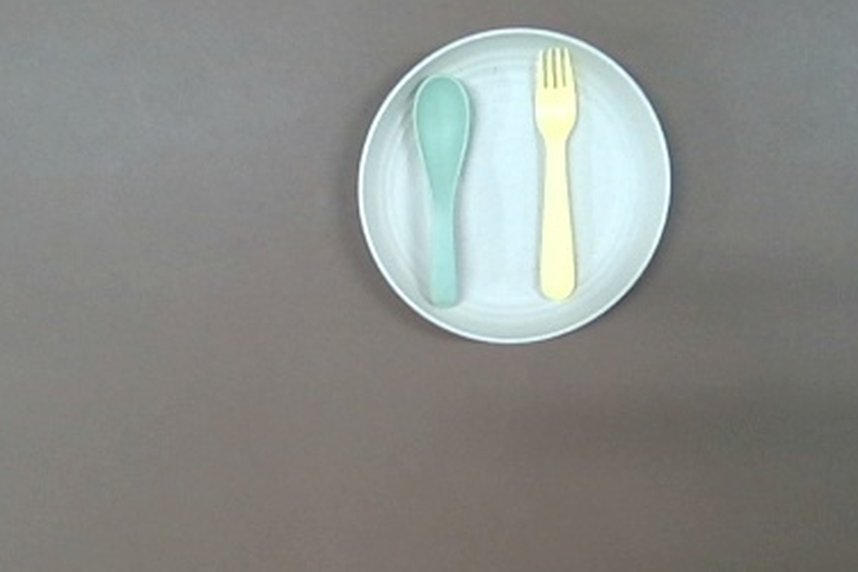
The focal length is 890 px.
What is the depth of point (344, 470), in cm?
64.3
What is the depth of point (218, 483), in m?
0.65
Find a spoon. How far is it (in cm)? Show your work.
Pixel: (442, 188)
Edges: (442, 76), (442, 305)
Apparent size = 305 - 76 = 229 px
Physical size: about 14.8 cm
Depth = focal length * physical size / apparent size = 890 * 14.8 / 229 = 57.5 cm
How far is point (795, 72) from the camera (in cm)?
56.8
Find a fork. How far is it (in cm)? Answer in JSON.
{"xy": [557, 179], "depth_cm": 58.3}
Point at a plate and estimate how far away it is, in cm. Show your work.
Pixel: (515, 289)
Edges: (514, 28), (514, 344)
Apparent size = 344 - 28 = 316 px
Physical size: about 20.5 cm
Depth = focal length * physical size / apparent size = 890 * 20.5 / 316 = 57.7 cm
